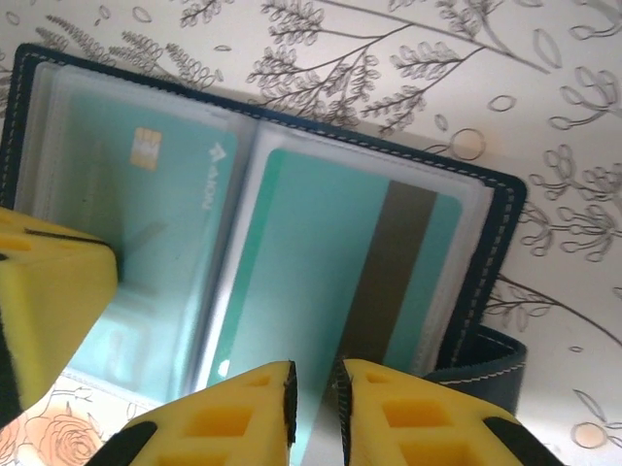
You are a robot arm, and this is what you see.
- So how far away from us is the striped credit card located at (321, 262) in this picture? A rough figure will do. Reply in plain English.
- The depth is 4 inches.
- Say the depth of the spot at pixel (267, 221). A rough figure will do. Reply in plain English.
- I'd say 4 inches.
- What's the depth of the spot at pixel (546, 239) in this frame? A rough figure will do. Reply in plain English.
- Maybe 4 inches.
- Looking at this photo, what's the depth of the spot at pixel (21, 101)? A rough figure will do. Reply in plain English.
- Estimated at 5 inches.
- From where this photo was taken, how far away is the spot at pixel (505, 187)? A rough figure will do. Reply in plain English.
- Maybe 4 inches.
